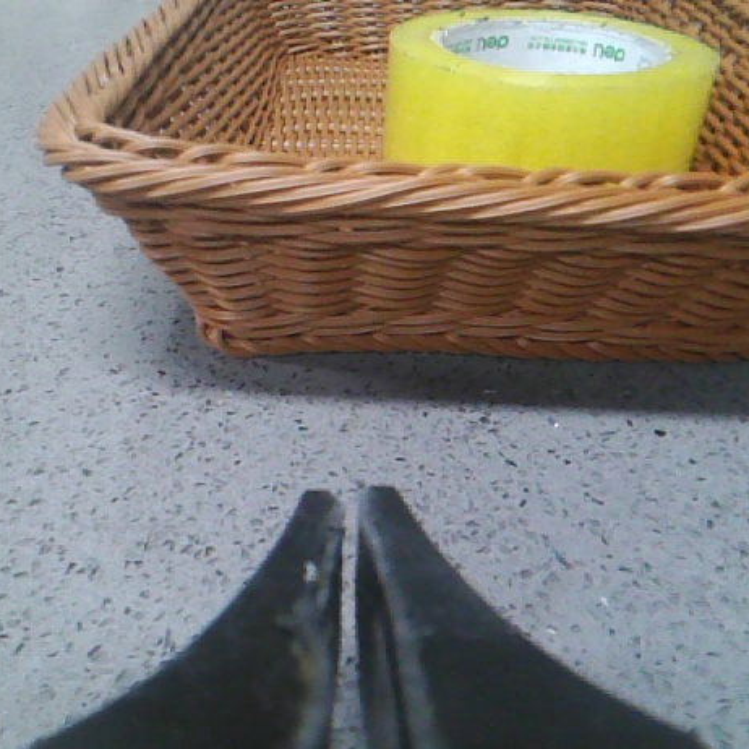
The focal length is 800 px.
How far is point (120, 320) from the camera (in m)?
0.247
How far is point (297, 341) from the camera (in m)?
0.227
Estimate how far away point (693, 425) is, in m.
0.216
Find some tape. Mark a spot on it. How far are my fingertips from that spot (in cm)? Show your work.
Where the fingertips would meet: pixel (345, 583), depth ~ 11.6 cm
Tape: pixel (532, 89), depth ~ 24.0 cm
Forward = object depth - fingertip depth = 24.0 - 11.6 = 12.4 cm
Right of the fingertips ~ 5.6 cm
Down from the fingertips ~ -11.3 cm
Distance = sqrt(forward**2 + right**2 + down**2) = sqrt(12.4**2 + 5.6**2 + (-11.3)**2) = 17.7 cm
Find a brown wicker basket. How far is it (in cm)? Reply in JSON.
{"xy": [222, 128], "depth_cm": 30.9}
